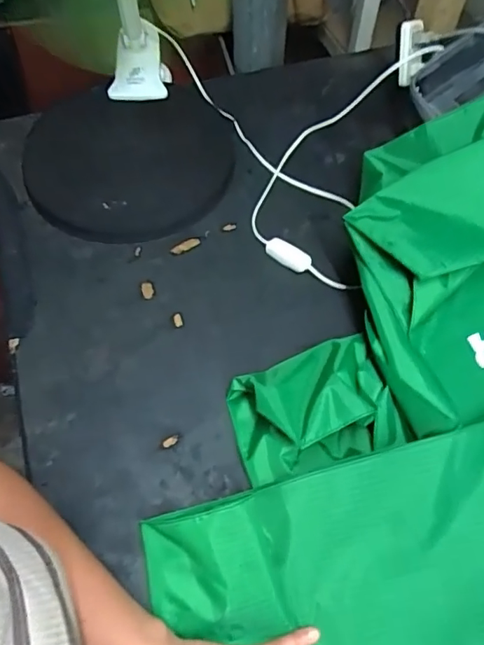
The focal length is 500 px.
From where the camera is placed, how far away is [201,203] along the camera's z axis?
2.154 ft

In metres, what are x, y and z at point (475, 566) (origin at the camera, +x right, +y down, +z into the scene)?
(0.187, 0.195, 0.395)

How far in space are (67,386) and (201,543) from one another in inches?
8.60

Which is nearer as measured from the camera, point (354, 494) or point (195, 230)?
point (354, 494)

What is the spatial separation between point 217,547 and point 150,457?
0.393 ft

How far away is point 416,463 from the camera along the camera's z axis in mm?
420

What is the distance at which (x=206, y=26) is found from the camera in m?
1.181

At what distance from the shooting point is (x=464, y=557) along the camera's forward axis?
0.400 meters

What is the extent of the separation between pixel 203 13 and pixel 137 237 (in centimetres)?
76.7

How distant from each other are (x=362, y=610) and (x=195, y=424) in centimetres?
22.3

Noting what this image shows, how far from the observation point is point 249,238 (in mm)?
644

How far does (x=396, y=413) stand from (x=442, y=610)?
16.5 cm

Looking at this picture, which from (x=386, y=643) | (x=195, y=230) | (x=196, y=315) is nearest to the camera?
(x=386, y=643)

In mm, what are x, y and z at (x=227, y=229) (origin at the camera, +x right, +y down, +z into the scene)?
(-19, -119, 647)

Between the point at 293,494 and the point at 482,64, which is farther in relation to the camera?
the point at 482,64

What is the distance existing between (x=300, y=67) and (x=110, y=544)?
0.773 meters

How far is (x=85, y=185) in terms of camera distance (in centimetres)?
64.5

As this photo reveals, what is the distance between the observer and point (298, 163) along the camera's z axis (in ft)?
2.343

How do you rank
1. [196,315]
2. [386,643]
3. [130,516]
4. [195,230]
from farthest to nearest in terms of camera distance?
[195,230]
[196,315]
[130,516]
[386,643]

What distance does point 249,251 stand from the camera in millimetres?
631

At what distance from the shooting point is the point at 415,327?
480mm

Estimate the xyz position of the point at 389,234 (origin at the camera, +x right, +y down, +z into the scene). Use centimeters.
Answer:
(14.7, -8.7, 50.3)

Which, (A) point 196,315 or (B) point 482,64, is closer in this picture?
(A) point 196,315
